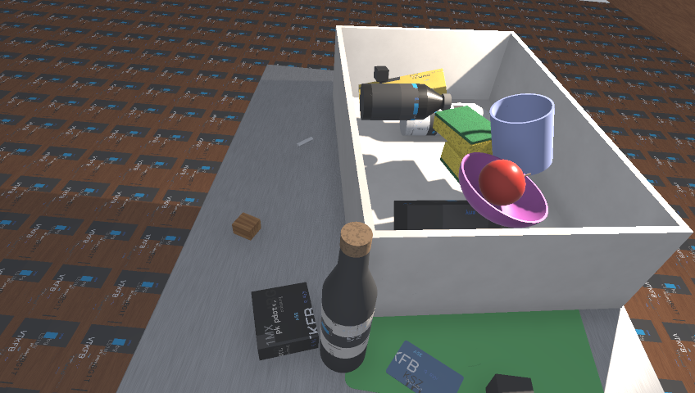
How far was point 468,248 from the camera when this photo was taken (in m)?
0.494

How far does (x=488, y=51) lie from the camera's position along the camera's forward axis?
95.5 cm

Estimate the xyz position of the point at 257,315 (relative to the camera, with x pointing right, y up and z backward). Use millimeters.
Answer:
(-116, -155, -542)

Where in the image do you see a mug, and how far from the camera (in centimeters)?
[524, 136], 59.0 centimeters

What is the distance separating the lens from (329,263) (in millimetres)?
650

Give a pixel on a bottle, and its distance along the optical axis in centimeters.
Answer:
[348,302], 42.5 centimeters

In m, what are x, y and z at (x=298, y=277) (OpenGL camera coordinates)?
(-0.073, -0.121, -0.627)

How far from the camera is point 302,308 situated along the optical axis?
55.4cm

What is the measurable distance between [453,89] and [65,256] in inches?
65.40

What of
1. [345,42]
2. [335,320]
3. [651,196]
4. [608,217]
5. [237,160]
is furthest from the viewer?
[345,42]

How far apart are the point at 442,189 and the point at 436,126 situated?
118 mm

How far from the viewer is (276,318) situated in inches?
21.32

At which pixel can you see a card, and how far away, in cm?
(423, 372), 53.3 cm

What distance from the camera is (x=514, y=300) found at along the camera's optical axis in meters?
0.585

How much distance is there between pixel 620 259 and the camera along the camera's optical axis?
53.6 cm

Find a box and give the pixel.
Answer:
(283,321)

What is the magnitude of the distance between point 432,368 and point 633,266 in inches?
11.63

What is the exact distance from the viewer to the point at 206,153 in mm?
2264

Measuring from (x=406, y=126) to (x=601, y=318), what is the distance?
482 millimetres

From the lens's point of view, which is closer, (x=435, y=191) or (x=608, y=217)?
(x=608, y=217)

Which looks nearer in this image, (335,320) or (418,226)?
(335,320)
